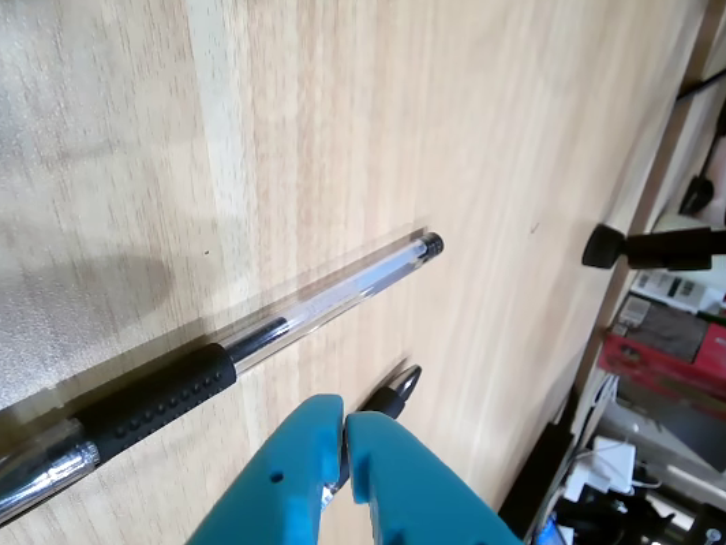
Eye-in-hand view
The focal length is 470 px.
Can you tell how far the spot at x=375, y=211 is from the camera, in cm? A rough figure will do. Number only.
18
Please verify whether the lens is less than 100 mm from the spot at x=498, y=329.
no
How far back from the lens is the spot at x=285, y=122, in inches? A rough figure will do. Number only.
5
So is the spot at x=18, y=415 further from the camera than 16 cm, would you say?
no
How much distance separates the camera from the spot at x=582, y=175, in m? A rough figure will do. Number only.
0.37
